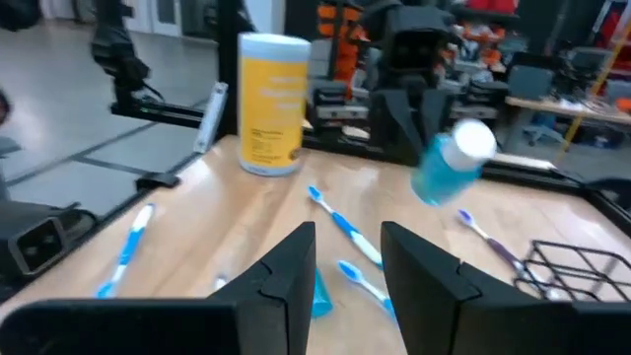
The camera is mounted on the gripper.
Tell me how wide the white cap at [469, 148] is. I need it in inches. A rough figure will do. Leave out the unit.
1
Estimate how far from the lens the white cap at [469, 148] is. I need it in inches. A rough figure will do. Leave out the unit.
7
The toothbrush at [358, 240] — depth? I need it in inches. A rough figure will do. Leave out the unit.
16
